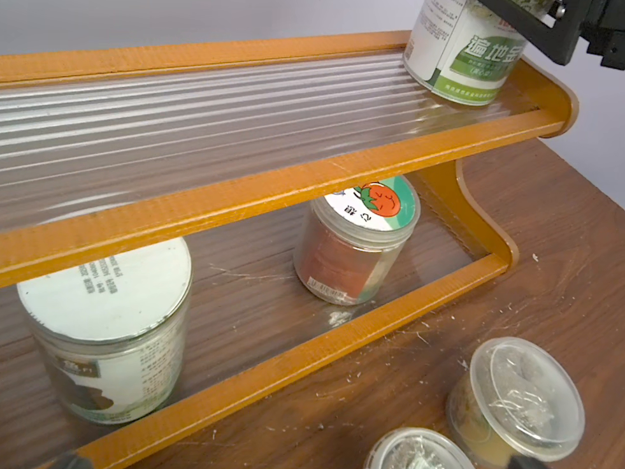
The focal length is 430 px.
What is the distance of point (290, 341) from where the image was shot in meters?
0.345

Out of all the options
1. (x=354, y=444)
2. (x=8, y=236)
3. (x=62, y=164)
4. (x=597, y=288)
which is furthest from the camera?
(x=597, y=288)

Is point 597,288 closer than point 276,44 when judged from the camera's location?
No

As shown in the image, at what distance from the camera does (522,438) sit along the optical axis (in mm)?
288

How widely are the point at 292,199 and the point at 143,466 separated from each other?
186 millimetres

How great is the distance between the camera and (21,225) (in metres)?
0.174

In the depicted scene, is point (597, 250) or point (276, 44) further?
point (597, 250)

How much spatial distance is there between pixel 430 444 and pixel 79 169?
0.241 metres

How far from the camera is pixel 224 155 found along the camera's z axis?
231 millimetres

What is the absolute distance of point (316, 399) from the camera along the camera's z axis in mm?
326

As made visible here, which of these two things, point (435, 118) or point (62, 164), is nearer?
point (62, 164)

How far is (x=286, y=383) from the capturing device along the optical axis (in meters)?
0.314

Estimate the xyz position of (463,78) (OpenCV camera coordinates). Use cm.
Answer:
(11.1, -10.9, 31.8)

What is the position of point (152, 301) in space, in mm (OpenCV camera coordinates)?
(-80, 31, 212)

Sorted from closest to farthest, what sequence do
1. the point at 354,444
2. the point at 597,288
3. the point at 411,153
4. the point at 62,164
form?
the point at 62,164
the point at 411,153
the point at 354,444
the point at 597,288

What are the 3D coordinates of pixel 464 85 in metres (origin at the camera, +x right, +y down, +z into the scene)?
(0.113, -0.105, 0.321)

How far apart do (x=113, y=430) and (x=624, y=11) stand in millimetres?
378

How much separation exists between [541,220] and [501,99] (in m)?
0.242

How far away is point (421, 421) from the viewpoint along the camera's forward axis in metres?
0.340

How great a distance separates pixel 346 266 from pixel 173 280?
5.74 inches

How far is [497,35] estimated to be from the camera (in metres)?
0.300

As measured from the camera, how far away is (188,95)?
0.253m

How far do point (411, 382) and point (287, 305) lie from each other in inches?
4.51
